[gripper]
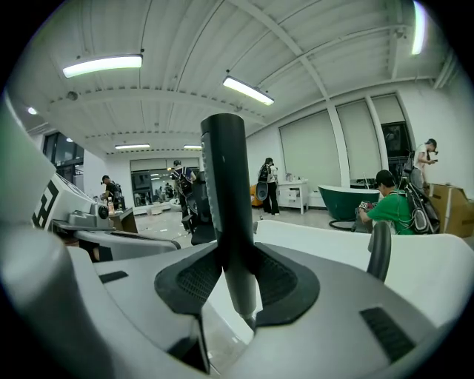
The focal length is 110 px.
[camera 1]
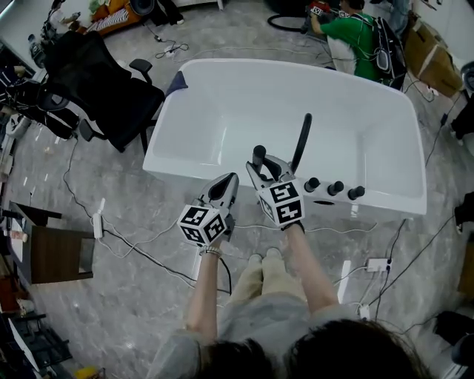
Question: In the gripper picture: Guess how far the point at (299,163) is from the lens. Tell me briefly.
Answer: I'd say 9.9 feet.

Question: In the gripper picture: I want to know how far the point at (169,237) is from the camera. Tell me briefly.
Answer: 7.2 feet, roughly.

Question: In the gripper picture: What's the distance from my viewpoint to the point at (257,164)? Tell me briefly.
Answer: It's about 13.7 feet away.

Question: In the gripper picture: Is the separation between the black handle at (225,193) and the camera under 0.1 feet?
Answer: no

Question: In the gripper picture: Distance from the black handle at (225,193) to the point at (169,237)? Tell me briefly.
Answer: Looks like 9.3 feet.

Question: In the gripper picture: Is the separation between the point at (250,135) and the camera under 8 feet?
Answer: no

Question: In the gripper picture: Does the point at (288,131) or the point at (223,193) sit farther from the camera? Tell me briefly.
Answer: The point at (288,131) is deeper.

